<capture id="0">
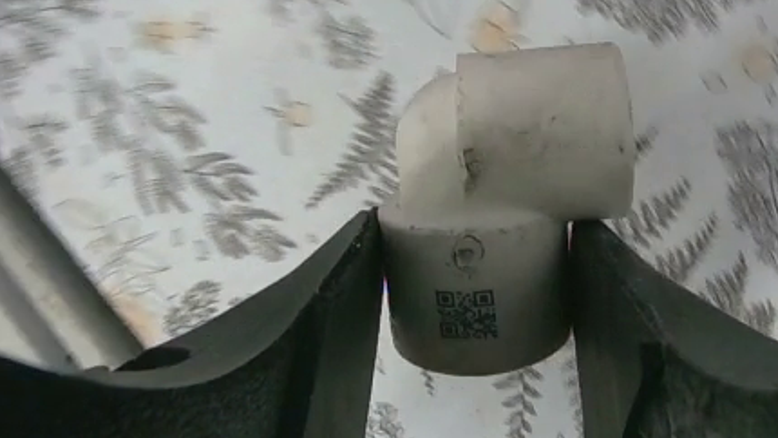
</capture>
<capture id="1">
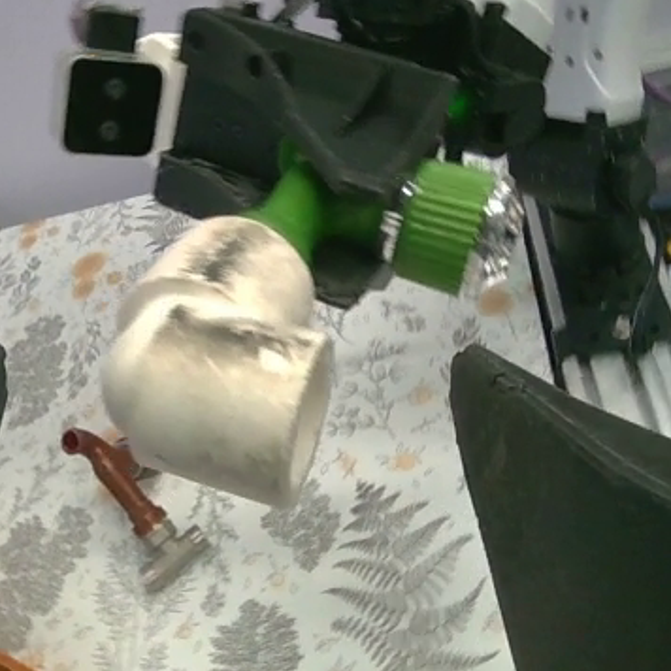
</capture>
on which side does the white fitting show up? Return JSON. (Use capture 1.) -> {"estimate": "left"}
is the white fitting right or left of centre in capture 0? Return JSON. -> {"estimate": "right"}
